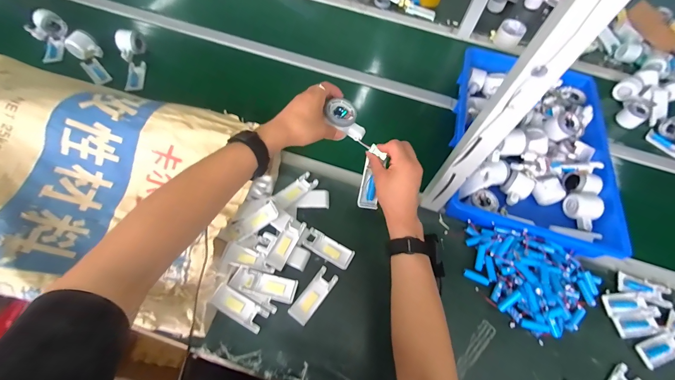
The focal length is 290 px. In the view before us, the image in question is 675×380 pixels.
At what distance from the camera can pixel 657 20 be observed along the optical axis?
111.1cm

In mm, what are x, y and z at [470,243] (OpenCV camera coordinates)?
(286, 114, 633)

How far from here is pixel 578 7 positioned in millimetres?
281

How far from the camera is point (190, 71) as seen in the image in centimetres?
116.9

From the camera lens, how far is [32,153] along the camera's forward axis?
1.811ft

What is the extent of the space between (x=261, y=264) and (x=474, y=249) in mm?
447

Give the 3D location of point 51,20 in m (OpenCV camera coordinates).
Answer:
(-0.862, -0.510, 0.886)

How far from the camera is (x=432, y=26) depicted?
1.07 m

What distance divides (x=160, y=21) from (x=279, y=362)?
49.43 inches

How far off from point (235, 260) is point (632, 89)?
4.162ft

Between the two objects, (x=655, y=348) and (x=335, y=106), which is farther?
(x=655, y=348)

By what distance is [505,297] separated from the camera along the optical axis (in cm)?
57.6

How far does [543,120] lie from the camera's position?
2.498 feet

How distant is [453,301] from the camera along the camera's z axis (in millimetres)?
592

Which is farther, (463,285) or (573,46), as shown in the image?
(463,285)

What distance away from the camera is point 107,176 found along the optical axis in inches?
22.99

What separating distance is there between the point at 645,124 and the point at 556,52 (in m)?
0.92

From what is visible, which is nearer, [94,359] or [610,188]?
[94,359]

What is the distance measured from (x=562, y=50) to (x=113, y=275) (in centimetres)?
50.4

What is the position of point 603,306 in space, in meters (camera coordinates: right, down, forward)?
(0.543, 0.238, 0.600)

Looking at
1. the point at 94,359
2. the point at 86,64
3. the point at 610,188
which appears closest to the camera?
the point at 94,359

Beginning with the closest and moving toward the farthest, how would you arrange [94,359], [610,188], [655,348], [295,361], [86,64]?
1. [94,359]
2. [295,361]
3. [655,348]
4. [610,188]
5. [86,64]

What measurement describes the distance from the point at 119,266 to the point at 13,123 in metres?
0.51
